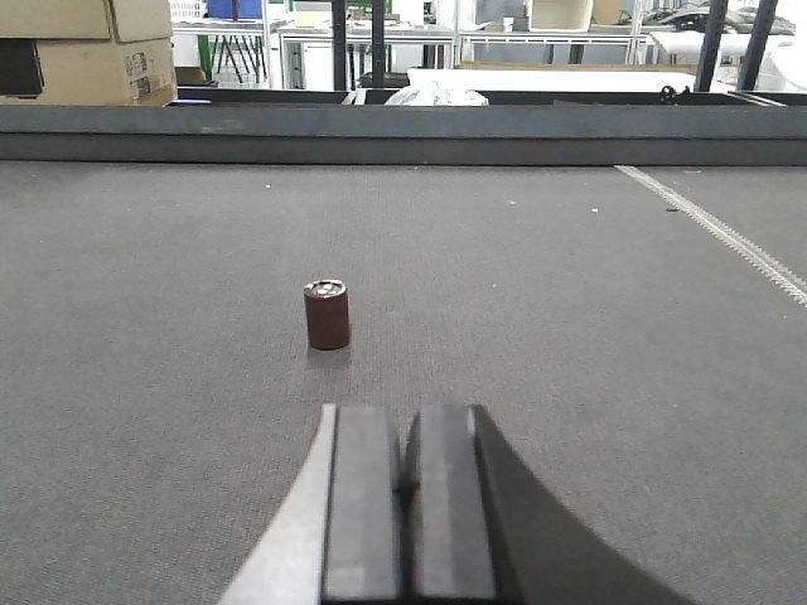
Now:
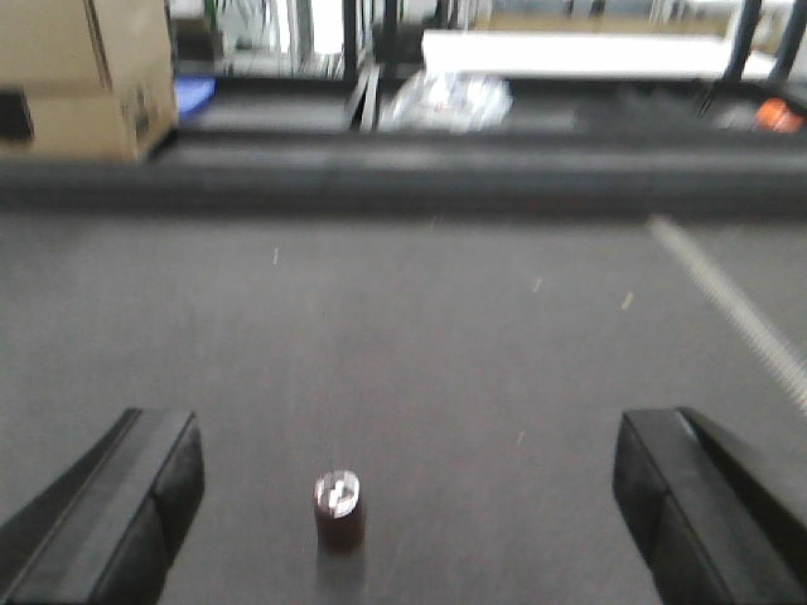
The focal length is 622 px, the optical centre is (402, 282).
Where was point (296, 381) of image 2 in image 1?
[288, 255]
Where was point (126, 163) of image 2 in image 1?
[128, 107]
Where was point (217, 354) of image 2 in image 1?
[213, 241]
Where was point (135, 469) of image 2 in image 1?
on the gripper
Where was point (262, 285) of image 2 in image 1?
[256, 202]
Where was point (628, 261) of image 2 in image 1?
[597, 188]
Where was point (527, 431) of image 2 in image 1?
[501, 281]
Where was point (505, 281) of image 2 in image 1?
[482, 200]
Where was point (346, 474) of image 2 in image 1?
[333, 279]
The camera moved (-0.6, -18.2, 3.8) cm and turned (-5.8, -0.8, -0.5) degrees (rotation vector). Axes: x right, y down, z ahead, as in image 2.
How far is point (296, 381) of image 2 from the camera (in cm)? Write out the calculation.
Same point in image 1: (288, 255)
Lens distortion: small
Corrected for the turn = (288, 255) rotated by (5.8, 0.8, 0.5) degrees = (296, 191)
Parallax in y = 191 - 381 = -190 px
Pixels from centre = 191 - 282 = -91 px
Depth = (focal length · move down - pixels from centre · move ahead) / parallax = (622 · (-18.2) - (-91) · 3.8) / (-190) = (-11320.4 - (-345.8)) / (-190) = -10974.6 / (-190) = 57.8 cm
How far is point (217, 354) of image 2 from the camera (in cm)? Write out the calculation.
Same point in image 1: (213, 241)
Lens distortion: small
Corrected for the turn = (213, 241) rotated by (5.8, 0.8, 0.5) degrees = (221, 176)
Parallax in y = 176 - 354 = -178 px
Pixels from centre = 176 - 282 = -106 px
Depth = (focal length · move down - pixels from centre · move ahead) / parallax = (622 · (-18.2) - (-106) · 3.8) / (-178) = (-11320.4 - (-402.8)) / (-178) = -10917.6 / (-178) = 61.3 cm
